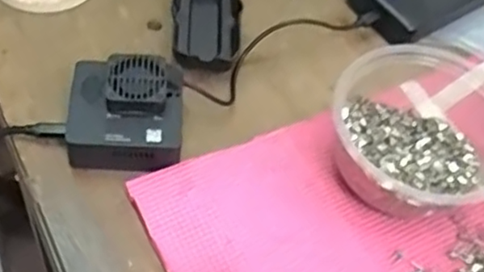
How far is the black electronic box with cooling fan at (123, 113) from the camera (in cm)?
44.0
